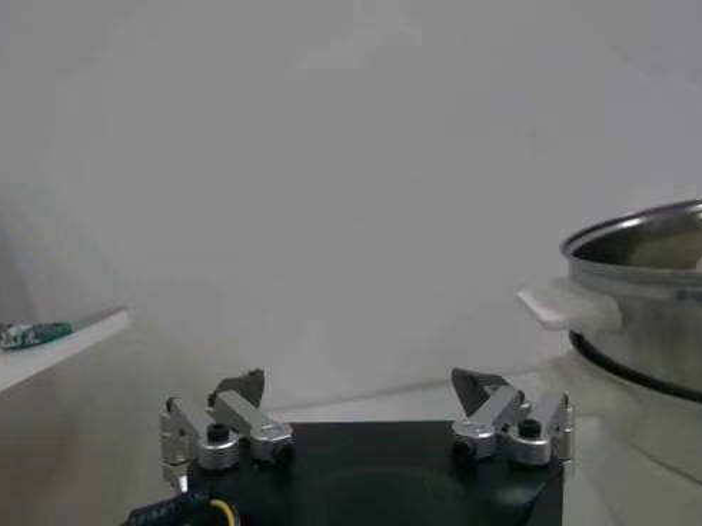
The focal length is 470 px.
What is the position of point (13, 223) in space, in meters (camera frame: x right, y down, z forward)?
(-0.540, -0.063, 0.727)

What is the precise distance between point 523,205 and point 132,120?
570mm

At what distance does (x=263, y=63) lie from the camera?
0.645 meters

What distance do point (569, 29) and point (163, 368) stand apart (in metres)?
0.746

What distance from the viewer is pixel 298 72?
2.105 feet

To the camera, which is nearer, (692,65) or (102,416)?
(692,65)

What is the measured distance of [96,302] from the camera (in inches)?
28.72

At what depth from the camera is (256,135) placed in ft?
2.169

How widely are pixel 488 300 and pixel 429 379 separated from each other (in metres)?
0.143

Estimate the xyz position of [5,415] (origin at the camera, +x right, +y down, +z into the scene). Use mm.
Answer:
(-597, 263, 780)

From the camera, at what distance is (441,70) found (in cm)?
62.0

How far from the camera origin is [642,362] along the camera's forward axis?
29.0 cm

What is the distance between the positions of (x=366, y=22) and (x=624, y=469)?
1.876 ft

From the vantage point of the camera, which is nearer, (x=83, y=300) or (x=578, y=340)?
(x=578, y=340)

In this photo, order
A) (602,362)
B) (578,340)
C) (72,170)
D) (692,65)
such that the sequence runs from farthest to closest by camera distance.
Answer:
1. (72,170)
2. (692,65)
3. (578,340)
4. (602,362)

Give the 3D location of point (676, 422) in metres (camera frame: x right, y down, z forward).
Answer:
(0.190, 0.093, 0.277)

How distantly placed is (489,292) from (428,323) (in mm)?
96

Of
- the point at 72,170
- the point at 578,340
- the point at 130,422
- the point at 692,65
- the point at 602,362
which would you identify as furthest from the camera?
the point at 130,422

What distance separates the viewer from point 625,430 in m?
0.318

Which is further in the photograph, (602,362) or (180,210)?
(180,210)

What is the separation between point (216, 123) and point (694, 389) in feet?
2.022

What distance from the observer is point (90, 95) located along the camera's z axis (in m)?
0.681

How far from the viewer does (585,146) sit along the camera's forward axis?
0.613m
